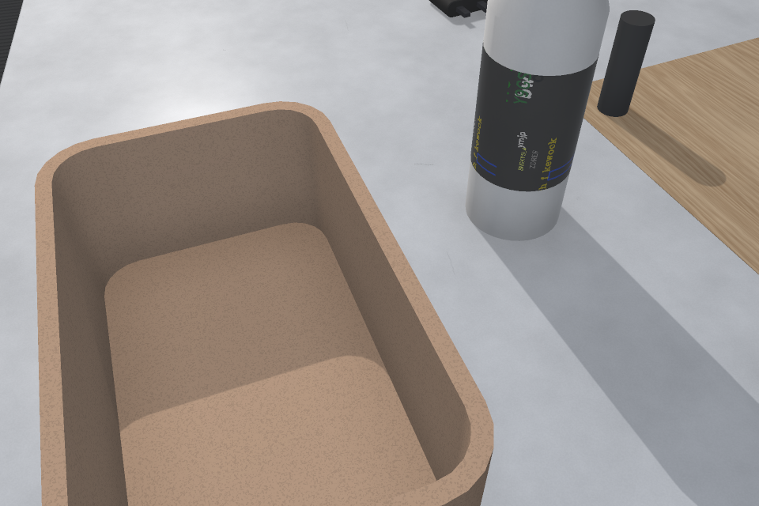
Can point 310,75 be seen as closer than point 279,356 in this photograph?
No

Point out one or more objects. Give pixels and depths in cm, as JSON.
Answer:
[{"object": "cylinder", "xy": [625, 62], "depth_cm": 47.5}]

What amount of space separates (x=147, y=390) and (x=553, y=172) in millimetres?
248

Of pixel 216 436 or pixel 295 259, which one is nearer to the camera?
pixel 216 436

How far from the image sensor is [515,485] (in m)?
0.307

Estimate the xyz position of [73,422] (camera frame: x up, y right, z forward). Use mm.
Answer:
(-62, -111, 245)

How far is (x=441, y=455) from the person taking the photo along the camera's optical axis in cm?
28.5

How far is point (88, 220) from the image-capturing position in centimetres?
36.3

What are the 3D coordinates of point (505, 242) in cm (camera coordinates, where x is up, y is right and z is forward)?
(0.7, 7.8, 41.6)

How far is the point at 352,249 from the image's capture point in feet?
1.151

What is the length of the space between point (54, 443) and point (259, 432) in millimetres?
111

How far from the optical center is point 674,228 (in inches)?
16.64

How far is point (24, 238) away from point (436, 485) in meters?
0.327

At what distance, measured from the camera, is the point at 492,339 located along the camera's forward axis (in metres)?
0.364

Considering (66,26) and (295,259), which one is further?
(66,26)

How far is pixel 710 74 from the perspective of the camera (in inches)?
21.53

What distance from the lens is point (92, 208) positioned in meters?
0.363

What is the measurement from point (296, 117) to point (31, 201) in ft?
0.673
